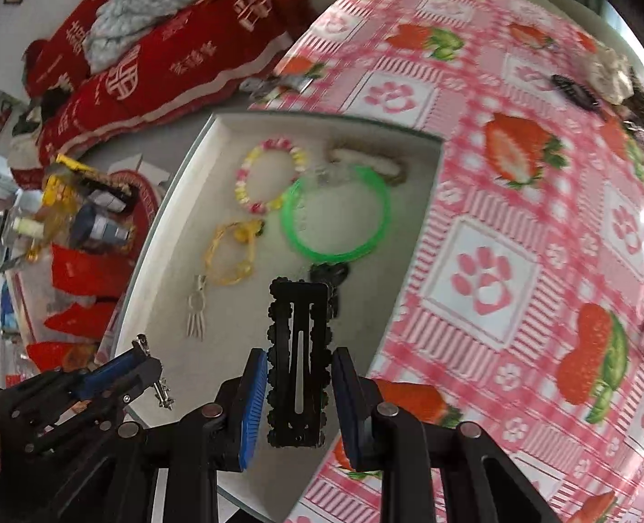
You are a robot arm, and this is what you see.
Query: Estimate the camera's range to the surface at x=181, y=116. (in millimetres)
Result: 1133 millimetres.
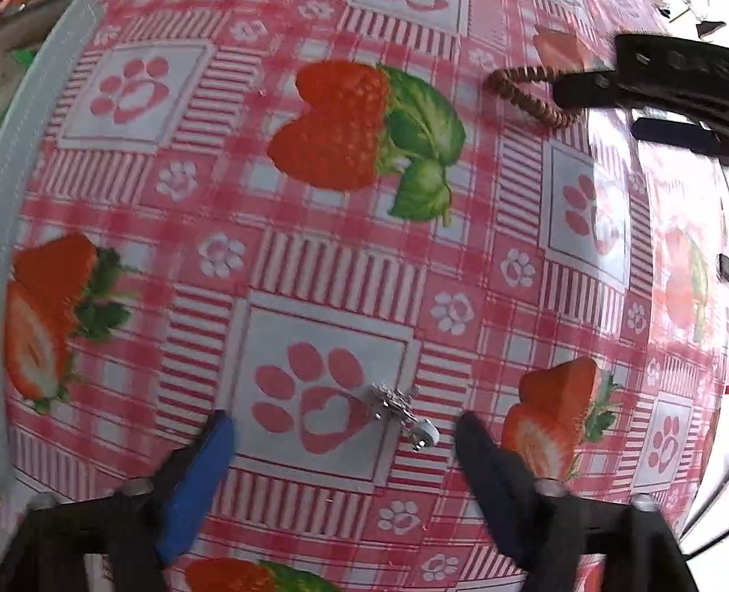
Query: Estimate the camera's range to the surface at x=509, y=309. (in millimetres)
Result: 154 millimetres.
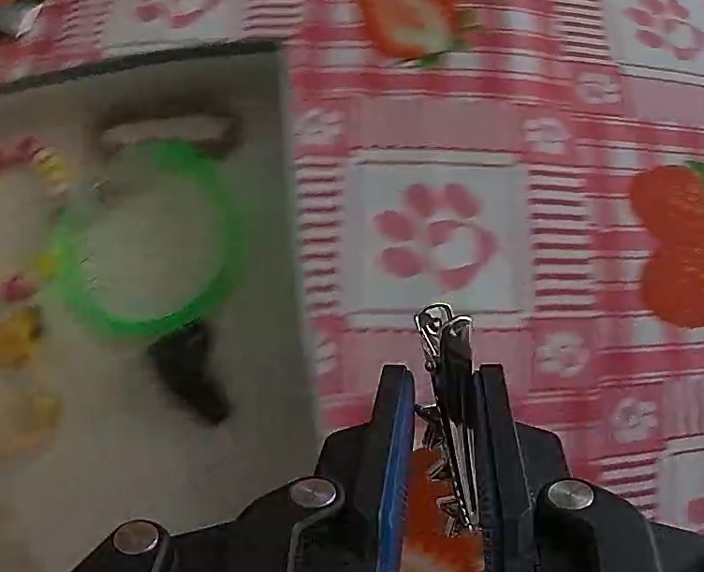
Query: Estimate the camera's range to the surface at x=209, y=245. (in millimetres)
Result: 220 millimetres.
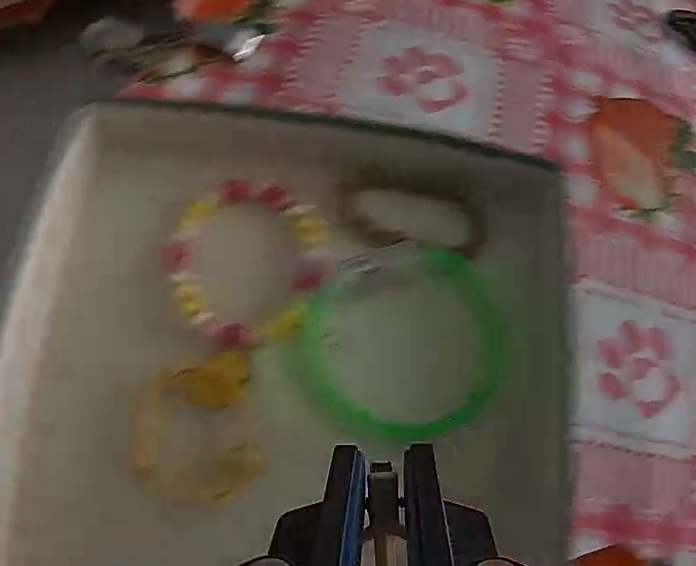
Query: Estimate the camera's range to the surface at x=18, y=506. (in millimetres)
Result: 186 millimetres.
